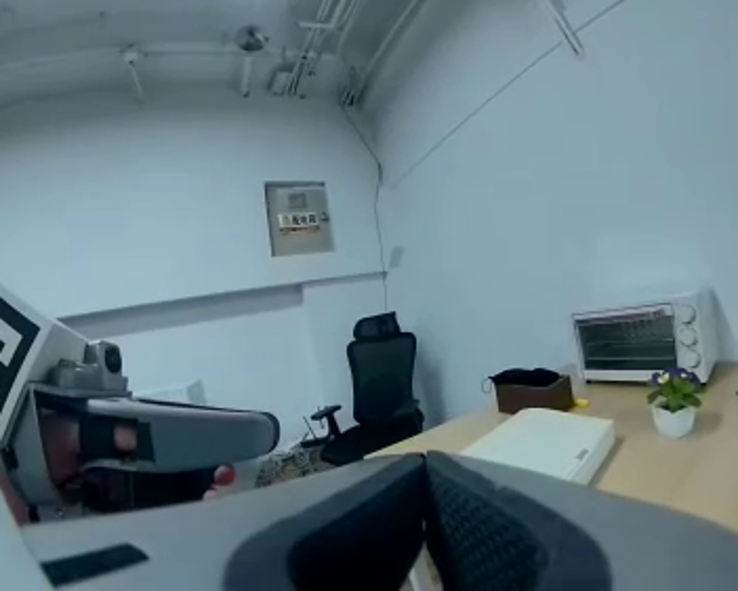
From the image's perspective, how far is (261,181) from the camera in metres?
2.290

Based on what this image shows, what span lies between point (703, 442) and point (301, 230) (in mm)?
2413

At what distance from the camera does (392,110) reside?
2.313 metres

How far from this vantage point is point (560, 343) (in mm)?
1262

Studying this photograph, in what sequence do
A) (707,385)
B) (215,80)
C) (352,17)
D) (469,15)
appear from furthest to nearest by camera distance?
1. (215,80)
2. (352,17)
3. (469,15)
4. (707,385)

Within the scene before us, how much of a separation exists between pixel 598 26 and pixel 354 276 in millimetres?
2128

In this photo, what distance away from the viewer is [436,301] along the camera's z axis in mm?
2123

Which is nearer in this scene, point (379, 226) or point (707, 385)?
point (707, 385)

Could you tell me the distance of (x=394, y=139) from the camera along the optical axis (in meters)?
2.350

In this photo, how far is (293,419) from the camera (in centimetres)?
215.1

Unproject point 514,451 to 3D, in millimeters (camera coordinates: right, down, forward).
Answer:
(268, 300, 524)

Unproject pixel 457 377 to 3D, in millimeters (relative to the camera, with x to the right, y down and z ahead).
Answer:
(579, 552, 2015)

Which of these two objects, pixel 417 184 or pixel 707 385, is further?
pixel 417 184

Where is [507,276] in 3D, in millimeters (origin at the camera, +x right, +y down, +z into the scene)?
(705, -100, 1513)

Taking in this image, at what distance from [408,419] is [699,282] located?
1556 millimetres

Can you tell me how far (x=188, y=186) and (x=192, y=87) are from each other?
0.887m

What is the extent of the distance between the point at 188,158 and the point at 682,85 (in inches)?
108.65

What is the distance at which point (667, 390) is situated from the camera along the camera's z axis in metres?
0.435

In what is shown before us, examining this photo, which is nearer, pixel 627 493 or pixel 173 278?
pixel 627 493

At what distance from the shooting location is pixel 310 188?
2430mm

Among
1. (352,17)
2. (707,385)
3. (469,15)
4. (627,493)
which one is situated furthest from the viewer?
(352,17)

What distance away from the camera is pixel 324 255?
7.818ft

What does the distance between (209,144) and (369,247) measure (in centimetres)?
144.9
